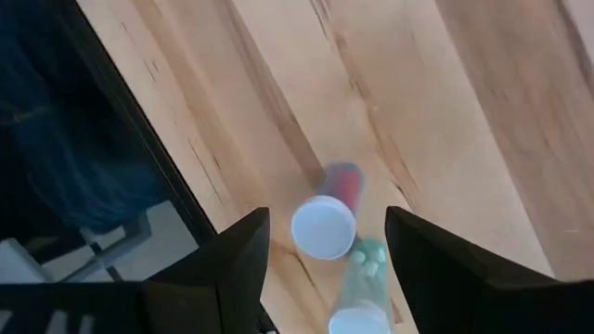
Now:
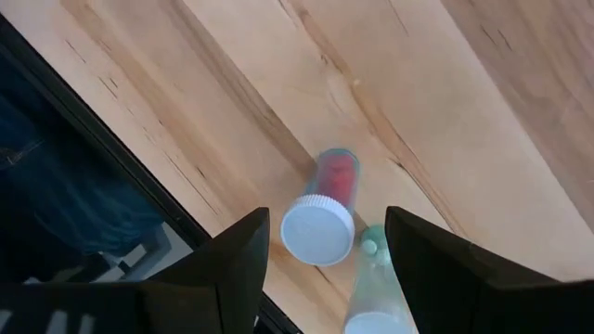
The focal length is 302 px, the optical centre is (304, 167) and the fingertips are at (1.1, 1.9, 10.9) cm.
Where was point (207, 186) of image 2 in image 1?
[220, 176]
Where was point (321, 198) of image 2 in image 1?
[331, 199]
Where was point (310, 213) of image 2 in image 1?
[321, 210]
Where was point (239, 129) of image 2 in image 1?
[262, 130]
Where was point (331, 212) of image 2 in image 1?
[340, 212]
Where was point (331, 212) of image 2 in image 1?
[339, 212]
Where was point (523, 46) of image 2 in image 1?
[520, 105]
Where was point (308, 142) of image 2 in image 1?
[321, 152]
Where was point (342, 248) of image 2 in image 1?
[345, 244]
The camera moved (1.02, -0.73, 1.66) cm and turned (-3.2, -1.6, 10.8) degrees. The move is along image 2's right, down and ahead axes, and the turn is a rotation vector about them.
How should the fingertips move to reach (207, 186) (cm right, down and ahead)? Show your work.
Match in image 1: (220, 176)
Lens distortion: small
Without the rotation = (220, 176) rotated by (3.2, 1.6, -10.8) degrees = (231, 174)
Shift in x = 231 - 207 = 24 px
Pixels from centre = 231 - 304 = -73 px
Depth = (focal length × move right - pixels from centre × move ahead) / shift = (302 × 1.02 - (-73) × 1.66) / 24 = (308.04 - (-121.18)) / 24 = 429.22 / 24 = 17.9 cm
Right of the camera = (x - centre x) × depth / focal length = (207 - 304) × 17.9 / 302 = -5.7 cm
Down from the camera = (y - centre y) × depth / focal length = (186 - 167) × 17.9 / 302 = 1.1 cm
From the fingertips = (right, down, depth) - fingertips = (-5.7, 1.1, 17.9) - (1.1, 1.9, 10.9) = (-6.8, -0.8, 7.0) cm
Between the fingers? no
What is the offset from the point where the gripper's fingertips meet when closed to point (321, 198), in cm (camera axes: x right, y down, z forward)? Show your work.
Match in image 1: (331, 199)
Lens distortion: small
Without the rotation = (331, 199) rotated by (3.2, 1.6, -10.8) degrees = (343, 176)
Shift in x = 343 - 321 = 22 px
Pixels from centre = 343 - 304 = 39 px
Depth = (focal length × move right - pixels from centre × move ahead) / shift = (302 × 1.02 - 39 × 1.66) / 22 = (308.04 - 64.74) / 22 = 243.3 / 22 = 11.1 cm
Right of the camera = (x - centre x) × depth / focal length = (321 - 304) × 11.1 / 302 = 0.6 cm
Down from the camera = (y - centre y) × depth / focal length = (198 - 167) × 11.1 / 302 = 1.1 cm
From the fingertips = (right, down, depth) - fingertips = (0.6, 1.1, 11.1) - (1.1, 1.9, 10.9) = (-0.5, -0.8, 0.2) cm
Between the fingers? yes
